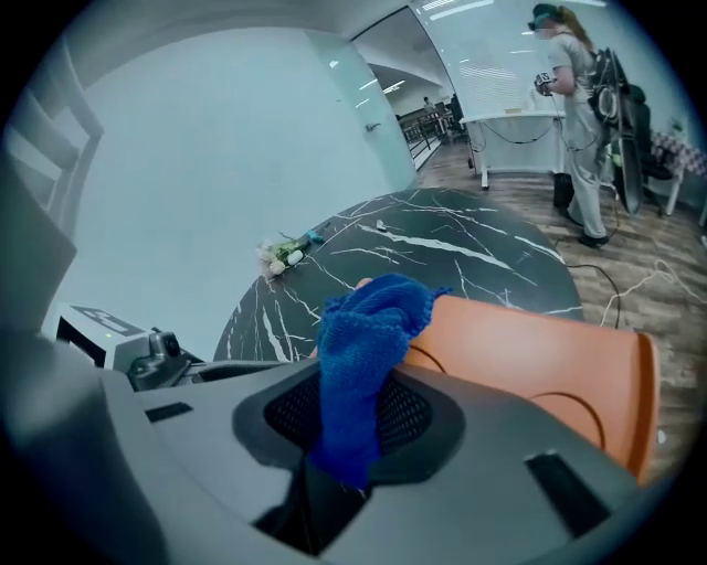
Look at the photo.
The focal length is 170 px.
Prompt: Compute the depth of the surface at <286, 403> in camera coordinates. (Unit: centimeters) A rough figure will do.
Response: 6cm

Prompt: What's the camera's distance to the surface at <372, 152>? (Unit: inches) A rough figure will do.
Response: 62in

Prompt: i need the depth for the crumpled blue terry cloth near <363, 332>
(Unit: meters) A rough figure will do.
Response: 0.08m

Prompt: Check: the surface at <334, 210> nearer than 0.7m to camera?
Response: no

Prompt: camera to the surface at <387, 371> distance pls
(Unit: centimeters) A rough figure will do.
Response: 8cm

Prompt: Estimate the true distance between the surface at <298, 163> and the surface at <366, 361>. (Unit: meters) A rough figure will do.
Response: 1.40m

